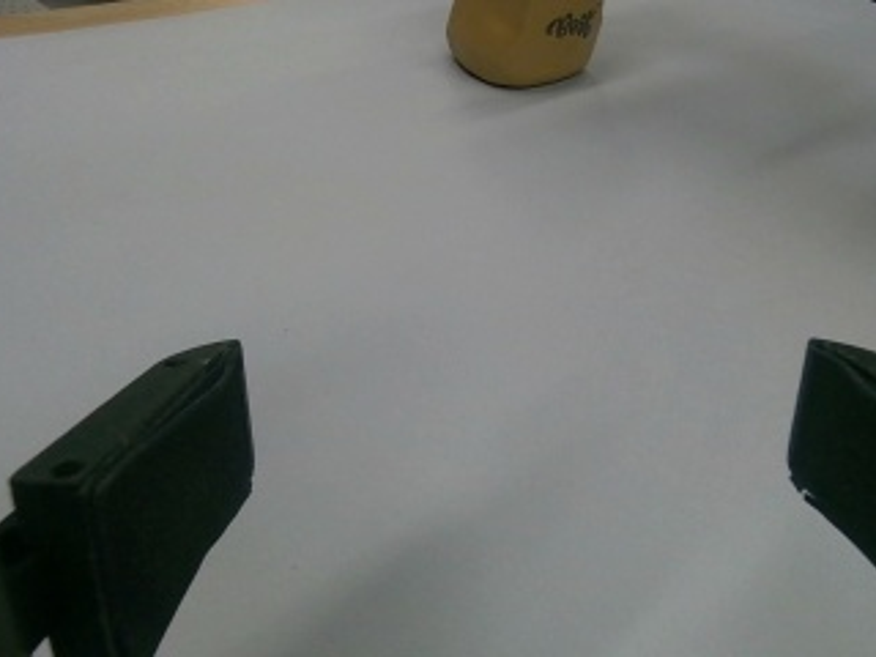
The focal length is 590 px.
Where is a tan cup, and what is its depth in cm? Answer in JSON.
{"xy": [521, 39], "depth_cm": 29.8}
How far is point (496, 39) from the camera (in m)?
0.30
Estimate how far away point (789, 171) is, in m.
0.29
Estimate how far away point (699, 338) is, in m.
0.20
